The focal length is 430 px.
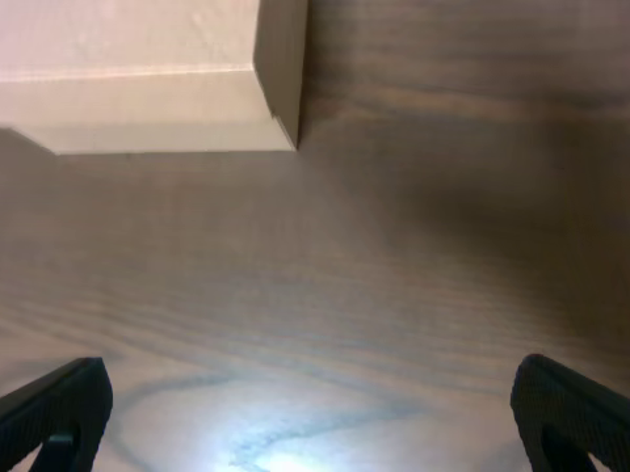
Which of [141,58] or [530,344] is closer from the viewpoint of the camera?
[141,58]

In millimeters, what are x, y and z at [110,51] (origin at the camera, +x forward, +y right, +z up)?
(204, -100, 90)

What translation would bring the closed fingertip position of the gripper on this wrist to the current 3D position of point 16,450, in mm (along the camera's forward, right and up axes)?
(-28, -46, 0)

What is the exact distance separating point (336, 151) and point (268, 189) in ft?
0.17

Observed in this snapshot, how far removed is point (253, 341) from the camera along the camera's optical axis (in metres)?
0.27

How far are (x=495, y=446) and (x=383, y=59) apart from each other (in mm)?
253

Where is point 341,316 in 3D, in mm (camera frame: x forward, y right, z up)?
(264, 17, -50)

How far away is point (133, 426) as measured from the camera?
0.887 ft

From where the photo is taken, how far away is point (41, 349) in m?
0.29

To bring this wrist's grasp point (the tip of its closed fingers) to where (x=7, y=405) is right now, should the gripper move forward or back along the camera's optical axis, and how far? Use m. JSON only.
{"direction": "back", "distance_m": 0.024}

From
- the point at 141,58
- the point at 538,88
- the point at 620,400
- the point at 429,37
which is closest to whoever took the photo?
the point at 620,400

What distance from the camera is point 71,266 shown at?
11.90 inches

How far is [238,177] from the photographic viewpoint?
0.971ft

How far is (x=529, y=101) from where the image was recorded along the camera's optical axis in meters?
0.27

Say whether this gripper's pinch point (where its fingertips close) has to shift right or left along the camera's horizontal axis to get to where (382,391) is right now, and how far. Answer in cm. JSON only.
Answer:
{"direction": "right", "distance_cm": 4.1}

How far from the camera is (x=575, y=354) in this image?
9.40 inches

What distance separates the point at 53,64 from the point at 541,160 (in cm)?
28.0

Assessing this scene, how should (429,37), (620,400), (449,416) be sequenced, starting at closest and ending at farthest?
(620,400), (449,416), (429,37)

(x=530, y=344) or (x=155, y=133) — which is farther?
(x=155, y=133)

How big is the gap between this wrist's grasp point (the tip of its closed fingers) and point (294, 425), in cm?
17.9

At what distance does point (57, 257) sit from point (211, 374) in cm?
14.7

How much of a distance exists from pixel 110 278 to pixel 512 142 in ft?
0.93

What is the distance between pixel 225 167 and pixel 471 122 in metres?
0.17

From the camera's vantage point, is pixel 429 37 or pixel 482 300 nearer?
pixel 482 300

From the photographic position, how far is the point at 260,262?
280 millimetres

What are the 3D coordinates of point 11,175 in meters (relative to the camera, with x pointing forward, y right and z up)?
(0.328, -0.239, 0.048)

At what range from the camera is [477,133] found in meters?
0.28
